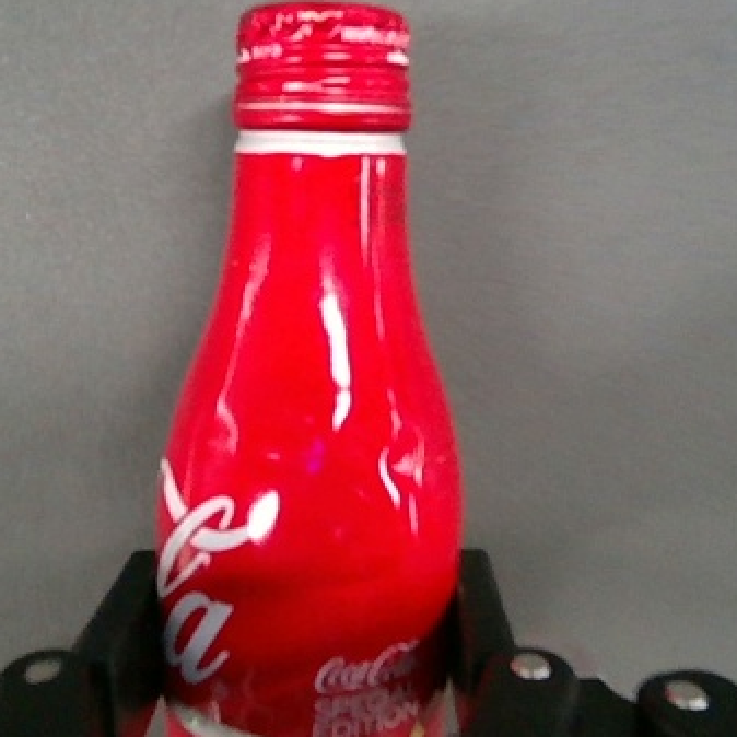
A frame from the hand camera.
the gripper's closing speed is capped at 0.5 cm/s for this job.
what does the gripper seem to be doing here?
it seems to be grasping a red coca-cola bottle.
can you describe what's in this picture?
a shiny red coca-cola special edition bottle sits between black gripper fingers against a plain grey background.
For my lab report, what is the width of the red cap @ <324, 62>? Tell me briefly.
0.018 m, roughly.
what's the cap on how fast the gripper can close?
0.5 cm/s
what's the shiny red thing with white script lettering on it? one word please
bottle
